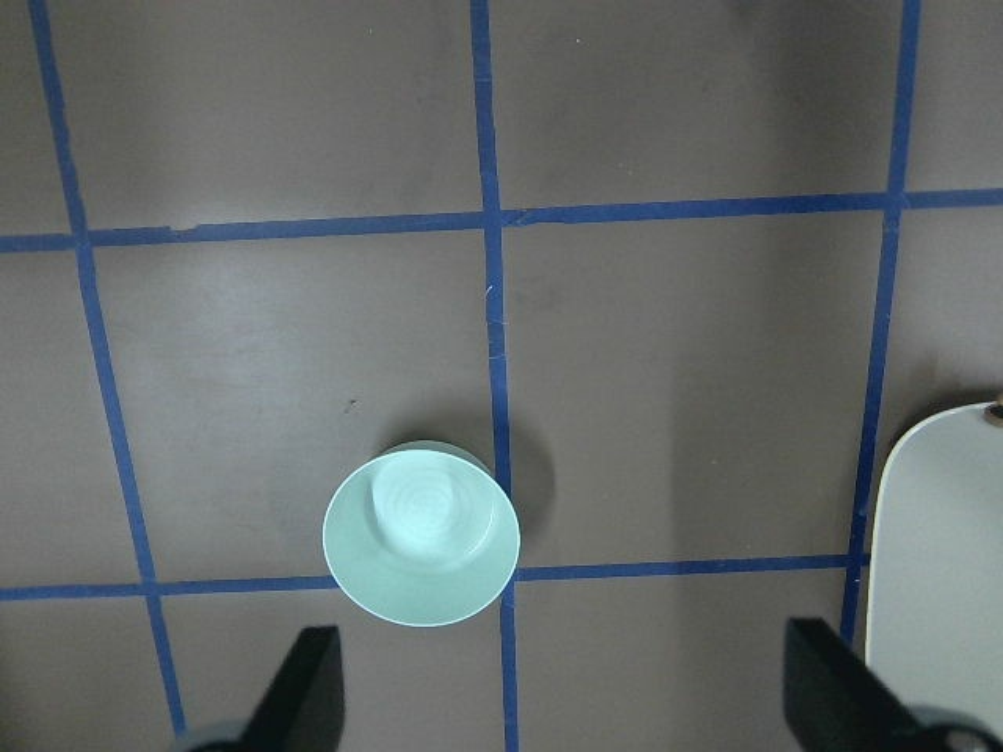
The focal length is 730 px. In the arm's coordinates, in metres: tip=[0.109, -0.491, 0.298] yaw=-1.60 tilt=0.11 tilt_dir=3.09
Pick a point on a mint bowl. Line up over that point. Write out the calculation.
Mint bowl: pixel (419, 533)
Where the gripper would land: (524, 361)
Error right in the picture ≈ -0.074 m
Error up in the picture ≈ -0.117 m
Picture right, in the arm's axes = (cos(yaw), sin(yaw)) = (cos(-1.60), sin(-1.60)) = (-0.029, -1.000)
Picture up, in the arm's axes = (-sin(yaw), cos(yaw)) = (1.000, -0.029)
Move = error right · picture right + error up · picture up = -0.074 · (-0.029, -1.000) + (-0.117) · (1.000, -0.029) = (-0.115, 0.077) m
Target = tip + move = (0.109, -0.491) + (-0.115, 0.077) = (-0.006, -0.414) m
Length of the move = √((-0.115)² + 0.077²) = 0.138 m
Lined up already (within 0.02 m)? 0.138 ≥ 0.02, so no
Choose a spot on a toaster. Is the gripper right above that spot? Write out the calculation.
Toaster: pixel (941, 580)
Where the gripper would land: (524, 361)
Error right in the picture ≈ 0.279 m
Error up in the picture ≈ -0.160 m
Picture right, in the arm's axes = (cos(yaw), sin(yaw)) = (cos(-1.60), sin(-1.60)) = (-0.029, -1.000)
Picture up, in the arm's axes = (-sin(yaw), cos(yaw)) = (1.000, -0.029)
Move = error right · picture right + error up · picture up = 0.279 · (-0.029, -1.000) + (-0.160) · (1.000, -0.029) = (-0.168, -0.274) m
Target = tip + move = (0.109, -0.491) + (-0.168, -0.274) = (-0.059, -0.765) m
Length of the move = √((-0.168)² + (-0.274)²) = 0.321 m
Lined up (within 0.02 m)? 0.321 ≥ 0.02, so no
